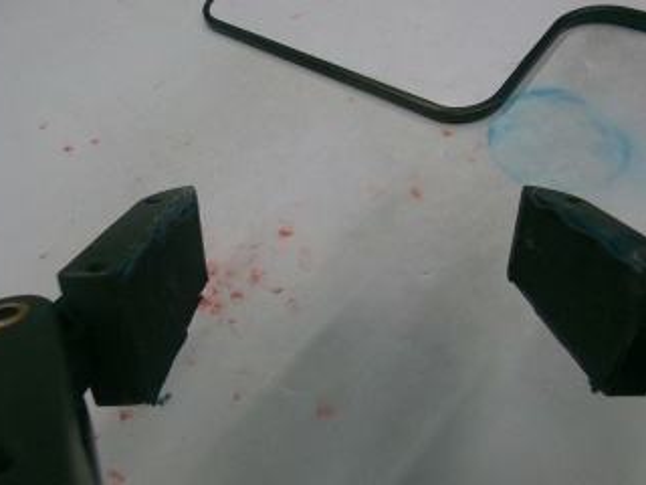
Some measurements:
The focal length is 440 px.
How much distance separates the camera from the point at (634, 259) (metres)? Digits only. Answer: 0.069
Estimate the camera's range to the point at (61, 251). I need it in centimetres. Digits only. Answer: 15.6
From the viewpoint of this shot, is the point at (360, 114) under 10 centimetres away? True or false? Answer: False
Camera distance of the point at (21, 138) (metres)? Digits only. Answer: 0.194
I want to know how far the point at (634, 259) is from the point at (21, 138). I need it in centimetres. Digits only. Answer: 22.8
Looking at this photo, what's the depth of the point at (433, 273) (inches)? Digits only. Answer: 5.1
